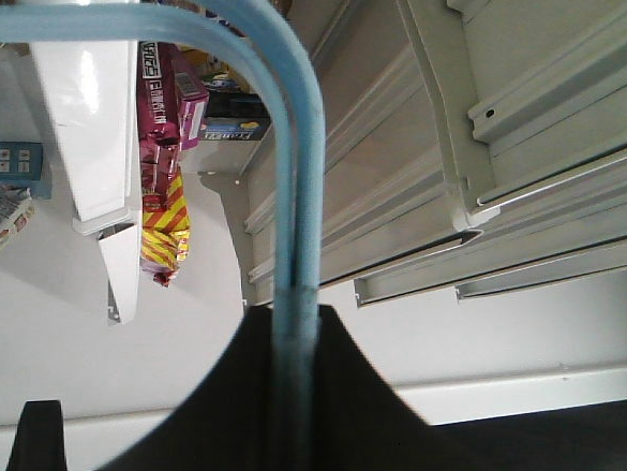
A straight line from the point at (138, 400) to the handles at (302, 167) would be 128.6 cm long.
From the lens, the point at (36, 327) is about 121.2 cm away.
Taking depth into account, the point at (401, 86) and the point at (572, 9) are 20.3 cm apart.
